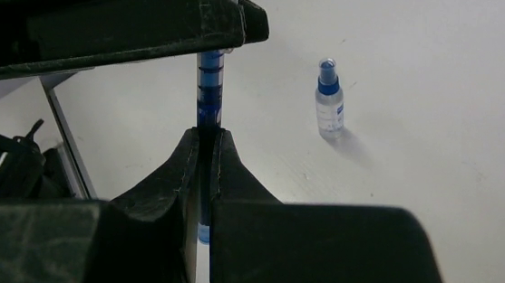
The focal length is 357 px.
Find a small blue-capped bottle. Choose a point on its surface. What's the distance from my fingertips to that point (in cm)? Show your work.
Where the fingertips would meet: at (208, 139), depth ≈ 14.9 cm
Small blue-capped bottle: at (329, 105), depth ≈ 40.1 cm
Ahead = object depth - fingertip depth = 40.1 - 14.9 = 25.2 cm
Right of the fingertips ≈ 12.6 cm
Down from the fingertips ≈ -0.5 cm
Straight-line distance = √(ahead² + right² + down²) = √(25.2² + 12.6² + (-0.5)²) = 28.2 cm
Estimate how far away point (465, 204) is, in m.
0.37
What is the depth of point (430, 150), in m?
0.42
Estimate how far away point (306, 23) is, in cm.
59.7
